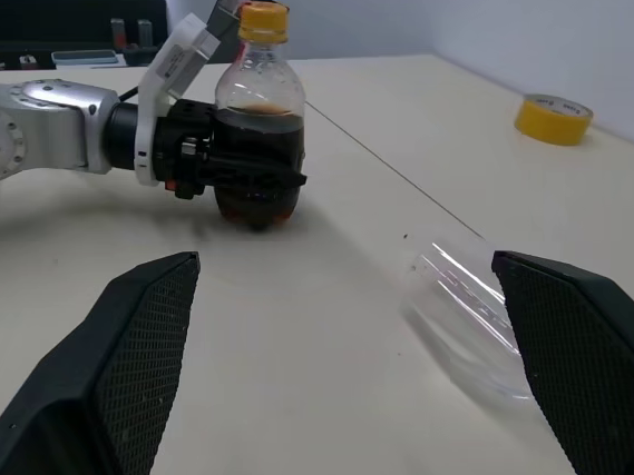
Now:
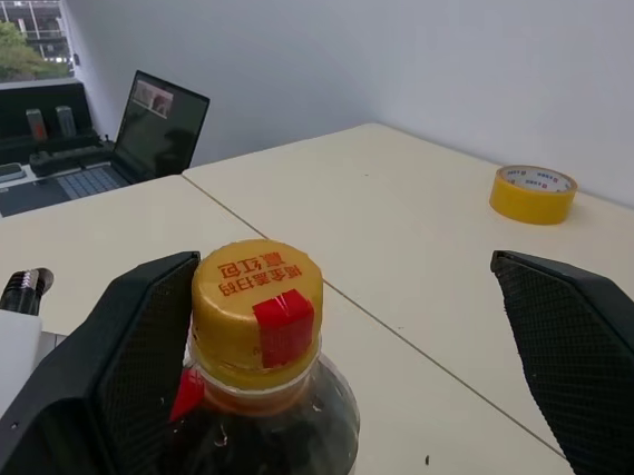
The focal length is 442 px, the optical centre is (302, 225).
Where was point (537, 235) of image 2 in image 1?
[549, 151]
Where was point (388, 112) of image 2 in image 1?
[443, 49]
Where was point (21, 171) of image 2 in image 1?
[114, 58]
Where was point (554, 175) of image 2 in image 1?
[577, 107]
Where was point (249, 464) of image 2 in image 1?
moved
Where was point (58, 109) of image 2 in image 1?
[140, 22]
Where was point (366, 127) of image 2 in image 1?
[420, 60]
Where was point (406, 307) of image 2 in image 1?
[424, 172]
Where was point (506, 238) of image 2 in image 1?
[521, 148]
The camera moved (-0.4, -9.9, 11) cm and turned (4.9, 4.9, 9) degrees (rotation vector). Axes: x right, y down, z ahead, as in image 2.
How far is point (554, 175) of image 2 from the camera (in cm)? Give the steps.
Same point in image 1: (577, 107)
Lens distortion: small
Corrected for the turn = (577, 107) rotated by (-4.9, -4.9, -9) degrees = (505, 115)
Disparity in y = 115 - 175 = -60 px
Pixels from centre = 115 - 225 = -110 px
Depth = (focal length * move down - pixels from centre * move ahead) / disparity = (442 * (-9.9) - (-110) * 11) / (-60) = (-4375.8 - (-1210)) / (-60) = -3165.8 / (-60) = 52.8 cm
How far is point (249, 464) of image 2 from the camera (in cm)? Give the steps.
Same point in image 1: it moved, so can't triangulate
Depth by eye ~ 9.2 cm
